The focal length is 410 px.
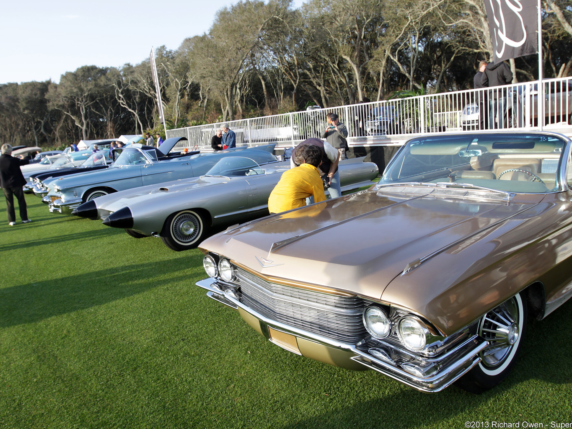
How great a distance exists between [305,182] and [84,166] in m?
11.0

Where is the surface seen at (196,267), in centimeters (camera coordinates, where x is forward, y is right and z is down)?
(531, -116, 69)

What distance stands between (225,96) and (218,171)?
2643 cm

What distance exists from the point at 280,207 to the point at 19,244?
6.65 metres

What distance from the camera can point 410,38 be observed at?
98.4 feet

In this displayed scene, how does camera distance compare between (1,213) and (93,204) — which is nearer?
(93,204)

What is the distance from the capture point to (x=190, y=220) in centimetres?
619

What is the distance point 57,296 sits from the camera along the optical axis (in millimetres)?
4888

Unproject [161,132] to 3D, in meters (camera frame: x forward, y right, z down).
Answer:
(27.78, -8.42, -5.59)

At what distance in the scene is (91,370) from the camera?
3.17 m

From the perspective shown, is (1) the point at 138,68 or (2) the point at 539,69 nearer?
(2) the point at 539,69

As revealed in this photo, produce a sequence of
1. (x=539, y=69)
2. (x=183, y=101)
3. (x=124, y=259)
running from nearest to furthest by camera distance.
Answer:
(x=124, y=259), (x=539, y=69), (x=183, y=101)

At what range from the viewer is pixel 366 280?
2100 mm

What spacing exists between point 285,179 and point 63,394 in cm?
258

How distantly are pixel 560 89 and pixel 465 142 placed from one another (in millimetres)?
7005

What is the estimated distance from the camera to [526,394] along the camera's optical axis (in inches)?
94.8

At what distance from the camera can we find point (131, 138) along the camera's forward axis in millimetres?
29564

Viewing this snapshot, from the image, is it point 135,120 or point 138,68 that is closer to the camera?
point 138,68

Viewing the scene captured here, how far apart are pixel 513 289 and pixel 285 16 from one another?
30047 millimetres

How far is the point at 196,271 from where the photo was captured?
5.17 metres

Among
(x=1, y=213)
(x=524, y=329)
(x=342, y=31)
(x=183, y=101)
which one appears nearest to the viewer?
(x=524, y=329)

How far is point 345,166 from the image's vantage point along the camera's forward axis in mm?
7354

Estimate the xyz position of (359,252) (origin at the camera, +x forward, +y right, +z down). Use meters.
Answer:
(2.37, 0.42, 0.22)
